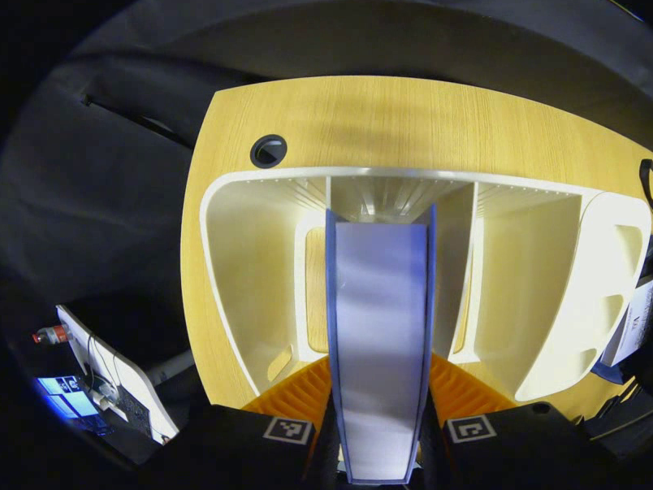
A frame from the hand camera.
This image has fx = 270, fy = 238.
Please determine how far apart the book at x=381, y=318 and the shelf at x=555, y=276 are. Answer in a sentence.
It's about 143mm.
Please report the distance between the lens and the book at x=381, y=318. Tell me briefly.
94mm, roughly.
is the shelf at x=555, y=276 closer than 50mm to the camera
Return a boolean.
False
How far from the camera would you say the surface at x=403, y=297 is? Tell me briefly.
Estimated at 93mm.
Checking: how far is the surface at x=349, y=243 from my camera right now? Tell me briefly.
Estimated at 97mm.
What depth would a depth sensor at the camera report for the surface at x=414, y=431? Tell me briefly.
Roughly 84mm from the viewpoint.
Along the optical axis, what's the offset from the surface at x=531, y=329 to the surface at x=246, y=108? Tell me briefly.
186mm farther.
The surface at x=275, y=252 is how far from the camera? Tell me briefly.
Close to 263mm.
